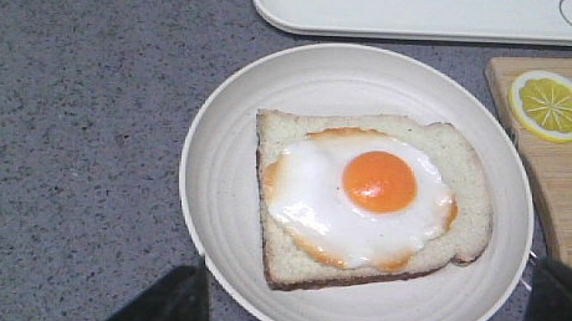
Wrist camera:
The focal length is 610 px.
**To place the plate at pixel (229, 136) at the sandwich, which direction across the image would it travel, left or right? Format: JSON**
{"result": "right"}

**Is the sandwich too wide to fit in the gripper, which opens to 20 cm? Format: JSON**
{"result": false}

**In image coordinates, must the plate at pixel (229, 136) move up or down to reach the sandwich? Format: JSON**
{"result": "down"}

